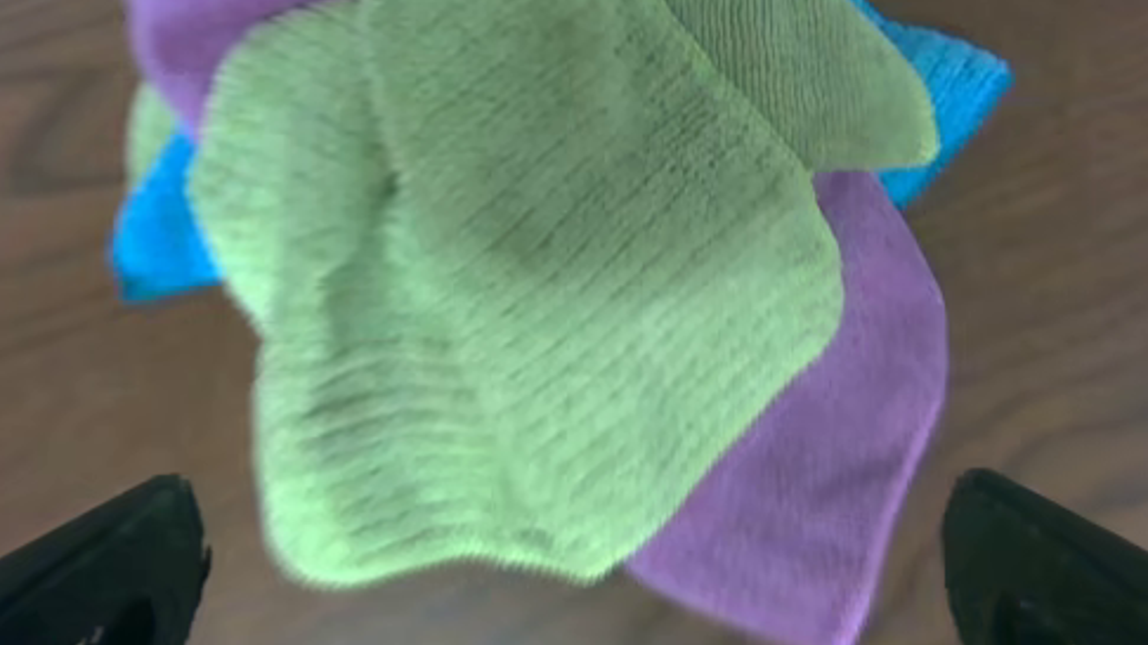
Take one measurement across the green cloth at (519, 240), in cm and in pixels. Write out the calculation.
Actual span ≈ 17.2 cm
Edges: (249, 37), (753, 417)
Span in pixels = √((753 - 249)² + (417 - 37)²) = 631 px
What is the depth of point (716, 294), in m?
0.192
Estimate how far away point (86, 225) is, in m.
0.274
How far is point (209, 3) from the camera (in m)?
0.211
